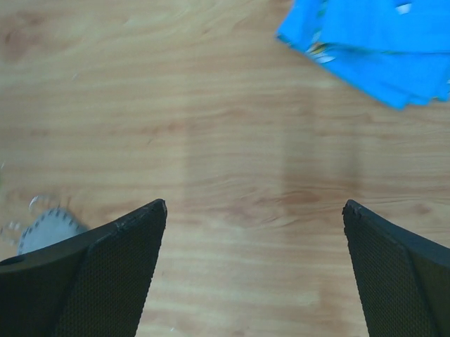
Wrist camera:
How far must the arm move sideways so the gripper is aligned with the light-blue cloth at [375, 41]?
90 millimetres right to line up with the light-blue cloth at [375, 41].
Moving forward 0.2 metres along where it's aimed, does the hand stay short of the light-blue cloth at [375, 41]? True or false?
False.
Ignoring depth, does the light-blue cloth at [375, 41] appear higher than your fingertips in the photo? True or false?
True.
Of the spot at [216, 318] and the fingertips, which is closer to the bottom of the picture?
The spot at [216, 318] is nearer the bottom of the picture than the fingertips.
